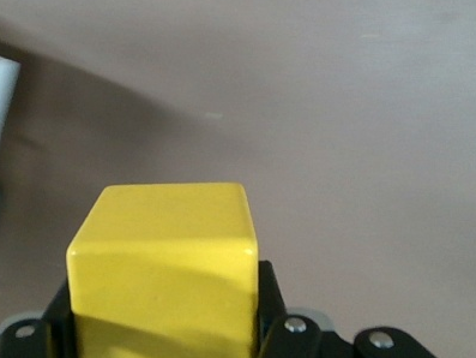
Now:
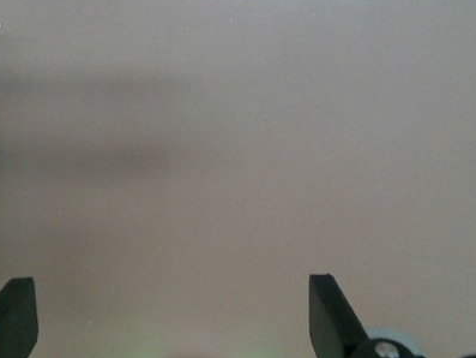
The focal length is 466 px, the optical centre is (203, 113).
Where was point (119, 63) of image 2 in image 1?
[353, 219]
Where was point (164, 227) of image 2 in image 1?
out of view
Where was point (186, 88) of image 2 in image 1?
[429, 283]
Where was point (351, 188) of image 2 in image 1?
out of view
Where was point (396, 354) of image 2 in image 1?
on the gripper
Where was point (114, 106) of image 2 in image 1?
[321, 267]
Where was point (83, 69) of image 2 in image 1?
[301, 208]
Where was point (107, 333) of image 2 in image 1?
out of view
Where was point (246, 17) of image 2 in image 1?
out of view
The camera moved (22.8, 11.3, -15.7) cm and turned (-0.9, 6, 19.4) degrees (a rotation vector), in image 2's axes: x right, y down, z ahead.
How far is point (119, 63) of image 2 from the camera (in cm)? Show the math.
Match in image 1: (353, 219)
Lens distortion: small
With the camera's turn undone = (353, 219) rotated by (0.9, -6, -19.4) degrees = (326, 162)
Parallax in x = 326 - 119 = 207 px
Pixels from centre = 326 - 203 = 123 px
Depth = (focal length * move right - pixels from centre * move ahead) / parallax = (466 * 22.8 - 123 * (-15.7)) / 207 = (10624.8 - (-1931.1)) / 207 = 12555.9 / 207 = 60.7 cm
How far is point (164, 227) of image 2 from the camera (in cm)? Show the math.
Match in image 1: out of view, so can't triangulate
Depth by eye: about 65.9 cm
